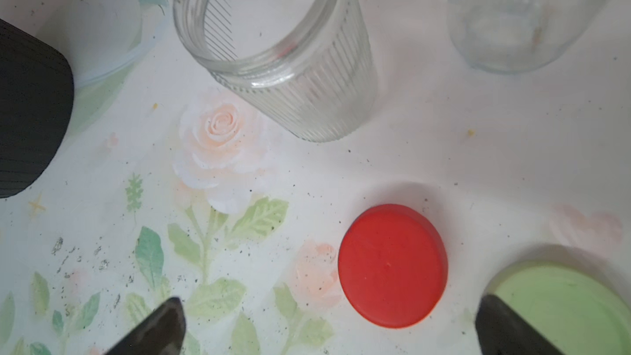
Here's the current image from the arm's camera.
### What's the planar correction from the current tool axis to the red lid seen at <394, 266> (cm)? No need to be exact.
right: 4 cm, down: 6 cm

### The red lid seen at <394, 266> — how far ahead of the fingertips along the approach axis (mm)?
70 mm

